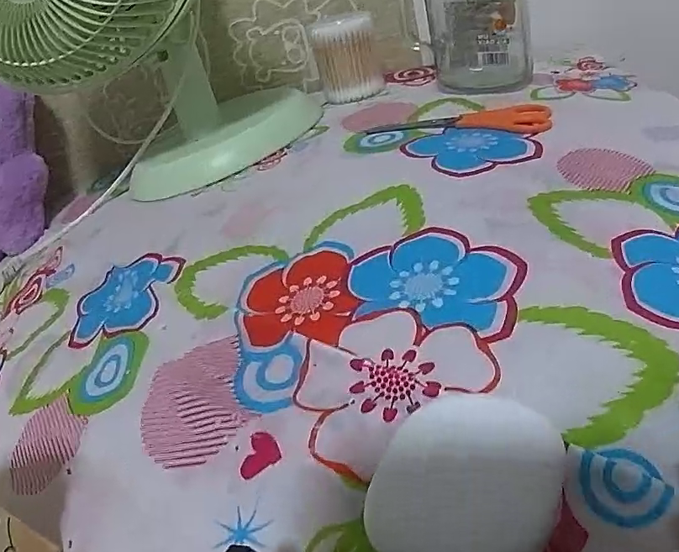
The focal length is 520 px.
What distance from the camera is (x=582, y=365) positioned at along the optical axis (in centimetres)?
14.8

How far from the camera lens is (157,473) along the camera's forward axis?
0.543ft

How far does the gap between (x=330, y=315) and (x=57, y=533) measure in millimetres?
138

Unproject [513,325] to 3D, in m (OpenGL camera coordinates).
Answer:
(0.060, -0.016, -0.171)

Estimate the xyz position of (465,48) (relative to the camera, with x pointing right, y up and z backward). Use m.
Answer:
(0.085, 0.181, -0.366)

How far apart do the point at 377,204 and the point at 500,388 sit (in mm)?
140

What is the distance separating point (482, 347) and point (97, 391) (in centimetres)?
17.0

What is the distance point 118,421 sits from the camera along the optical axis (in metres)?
0.19

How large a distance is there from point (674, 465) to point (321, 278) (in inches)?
6.23

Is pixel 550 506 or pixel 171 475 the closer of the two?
pixel 550 506

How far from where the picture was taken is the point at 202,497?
15.1cm

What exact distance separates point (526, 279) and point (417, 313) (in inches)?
1.74

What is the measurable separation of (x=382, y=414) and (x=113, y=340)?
0.16 metres

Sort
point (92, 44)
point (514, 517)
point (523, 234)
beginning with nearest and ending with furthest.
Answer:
point (514, 517), point (523, 234), point (92, 44)

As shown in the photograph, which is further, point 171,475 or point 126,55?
point 126,55

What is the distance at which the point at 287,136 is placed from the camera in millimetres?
390

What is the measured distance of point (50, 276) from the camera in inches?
13.96

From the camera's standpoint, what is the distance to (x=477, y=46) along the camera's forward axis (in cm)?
36.1

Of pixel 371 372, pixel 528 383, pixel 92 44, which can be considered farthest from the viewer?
pixel 92 44

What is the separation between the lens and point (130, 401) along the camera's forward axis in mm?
201

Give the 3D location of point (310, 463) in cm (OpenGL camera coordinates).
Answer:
(-1.0, -5.6, -15.0)

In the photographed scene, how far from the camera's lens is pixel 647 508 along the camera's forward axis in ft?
0.34
